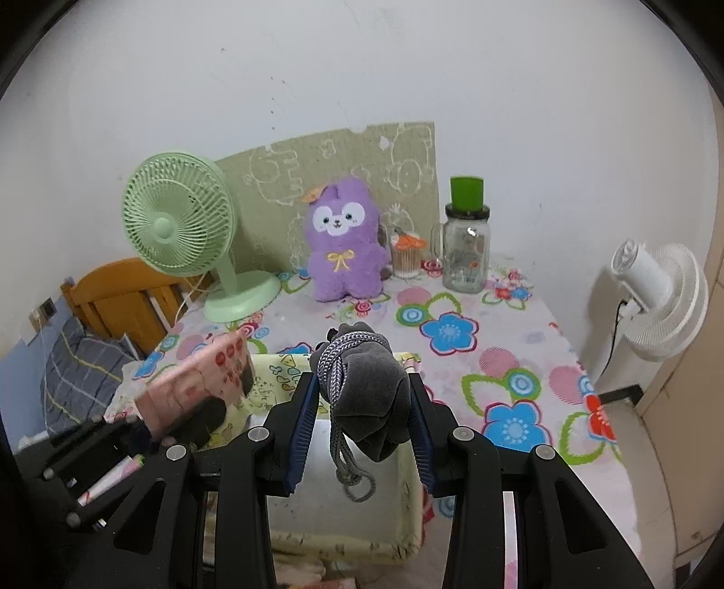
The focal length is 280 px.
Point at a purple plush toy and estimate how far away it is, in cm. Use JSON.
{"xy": [344, 240], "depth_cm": 44.9}
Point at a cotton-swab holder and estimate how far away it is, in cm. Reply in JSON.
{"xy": [407, 258], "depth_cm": 49.5}
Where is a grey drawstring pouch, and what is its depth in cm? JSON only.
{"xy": [369, 399], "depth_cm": 9.4}
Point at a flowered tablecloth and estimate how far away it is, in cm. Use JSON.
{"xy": [512, 363], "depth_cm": 31.0}
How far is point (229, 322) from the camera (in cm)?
48.2
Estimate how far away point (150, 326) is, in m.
0.760
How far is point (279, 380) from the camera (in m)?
0.245
